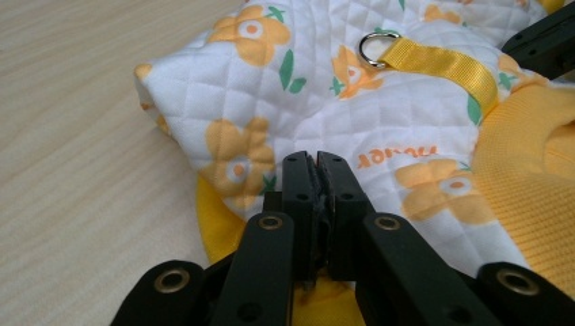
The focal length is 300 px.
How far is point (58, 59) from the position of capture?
151 millimetres

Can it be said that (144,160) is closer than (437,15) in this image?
Yes

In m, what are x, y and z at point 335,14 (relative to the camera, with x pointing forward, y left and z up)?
(0.133, -0.022, 0.067)

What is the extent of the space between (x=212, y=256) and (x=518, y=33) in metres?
0.176

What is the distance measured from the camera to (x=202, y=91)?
8.4cm

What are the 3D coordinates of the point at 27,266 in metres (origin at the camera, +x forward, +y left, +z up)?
(0.102, 0.090, -0.036)

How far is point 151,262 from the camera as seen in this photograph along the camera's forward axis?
10.6cm

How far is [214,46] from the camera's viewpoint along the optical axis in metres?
0.088

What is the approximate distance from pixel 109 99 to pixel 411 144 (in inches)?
5.35

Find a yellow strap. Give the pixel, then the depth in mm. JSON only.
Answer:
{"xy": [445, 64], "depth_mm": 113}

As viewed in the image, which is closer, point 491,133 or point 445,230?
point 445,230

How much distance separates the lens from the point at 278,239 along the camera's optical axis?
0.212 ft

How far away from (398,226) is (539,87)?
0.395 ft

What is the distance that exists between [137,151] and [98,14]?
0.103m

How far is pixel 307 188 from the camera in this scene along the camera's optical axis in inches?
3.19

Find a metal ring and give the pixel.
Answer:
(377, 46)

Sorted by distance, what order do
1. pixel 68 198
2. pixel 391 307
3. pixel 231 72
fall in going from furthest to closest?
pixel 68 198
pixel 231 72
pixel 391 307

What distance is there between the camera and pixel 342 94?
118 mm

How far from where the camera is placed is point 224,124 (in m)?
0.086
